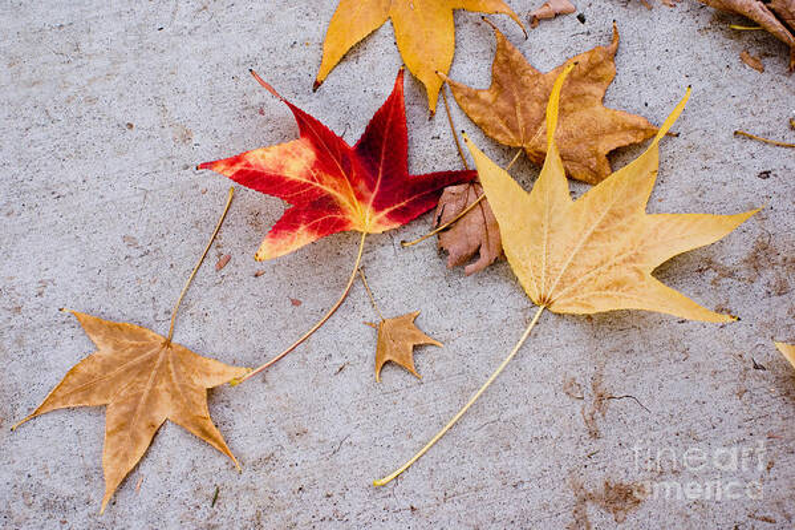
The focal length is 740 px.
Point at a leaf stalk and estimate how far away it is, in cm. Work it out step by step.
Position in the image: (465, 407)
Edges: (382, 485), (544, 306)
Size in pixels = sqrt((544 - 382)^2 + (485 - 306)^2) = 241 px
True size: about 10.7 cm
Depth = focal length * true size / size in pixels = 740 * 10.7 / 241 = 32.9 cm
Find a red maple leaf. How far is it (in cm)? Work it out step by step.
Position in the image: (337, 178)
Edges: (199, 168), (475, 173)
Size in pixels = sqrt((475 - 199)^2 + (173 - 168)^2) = 276 px
True size: about 12.0 cm
Depth = focal length * true size / size in pixels = 740 * 12.0 / 276 = 32.2 cm
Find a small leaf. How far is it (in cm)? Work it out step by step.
Position in the image: (400, 342)
Edges: (376, 380), (418, 311)
Size in pixels = sqrt((418 - 376)^2 + (380 - 311)^2) = 81 px
True size: about 3.7 cm
Depth = focal length * true size / size in pixels = 740 * 3.7 / 81 = 33.8 cm
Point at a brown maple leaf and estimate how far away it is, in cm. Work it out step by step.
Position in the image: (142, 387)
Edges: (102, 509), (230, 190)
Size in pixels = sqrt((230 - 102)^2 + (509 - 190)^2) = 344 px
True size: about 15.3 cm
Depth = focal length * true size / size in pixels = 740 * 15.3 / 344 = 32.9 cm
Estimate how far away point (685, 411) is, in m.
0.335
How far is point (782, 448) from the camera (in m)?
0.329
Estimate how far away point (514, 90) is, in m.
0.347
